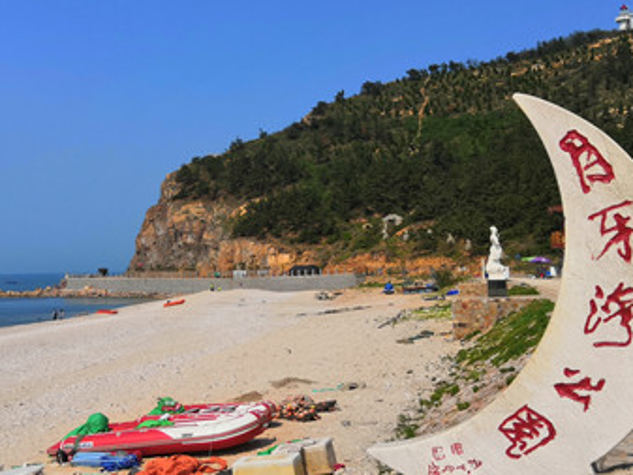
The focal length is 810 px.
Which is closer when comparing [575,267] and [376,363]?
[575,267]

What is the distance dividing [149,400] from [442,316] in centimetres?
1500

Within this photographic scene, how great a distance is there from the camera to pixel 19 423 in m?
17.6

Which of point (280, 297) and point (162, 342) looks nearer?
point (162, 342)

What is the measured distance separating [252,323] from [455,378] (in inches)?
936

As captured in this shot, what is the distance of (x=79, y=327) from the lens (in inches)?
1689

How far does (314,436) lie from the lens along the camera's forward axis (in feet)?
48.0

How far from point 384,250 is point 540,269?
78.9 feet

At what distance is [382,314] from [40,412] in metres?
19.9

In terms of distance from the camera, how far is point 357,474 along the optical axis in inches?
445

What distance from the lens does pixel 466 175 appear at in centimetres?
6998

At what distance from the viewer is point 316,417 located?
16.0 m

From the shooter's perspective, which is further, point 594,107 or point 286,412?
point 594,107

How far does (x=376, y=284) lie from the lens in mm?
56784

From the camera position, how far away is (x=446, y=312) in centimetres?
3277

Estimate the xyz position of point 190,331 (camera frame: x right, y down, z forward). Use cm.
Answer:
(-598, 446, 3823)

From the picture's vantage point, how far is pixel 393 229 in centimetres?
7046

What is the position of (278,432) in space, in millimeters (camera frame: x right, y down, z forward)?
(-709, 3621, 15106)

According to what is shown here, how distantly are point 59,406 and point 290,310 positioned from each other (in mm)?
28450

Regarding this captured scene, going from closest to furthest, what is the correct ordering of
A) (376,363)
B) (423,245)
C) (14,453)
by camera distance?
(14,453) < (376,363) < (423,245)

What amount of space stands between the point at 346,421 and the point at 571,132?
10520 millimetres

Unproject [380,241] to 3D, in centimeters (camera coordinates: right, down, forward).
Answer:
(538, 32, 7019)

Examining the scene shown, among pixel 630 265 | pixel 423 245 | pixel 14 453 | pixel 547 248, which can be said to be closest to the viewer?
pixel 630 265
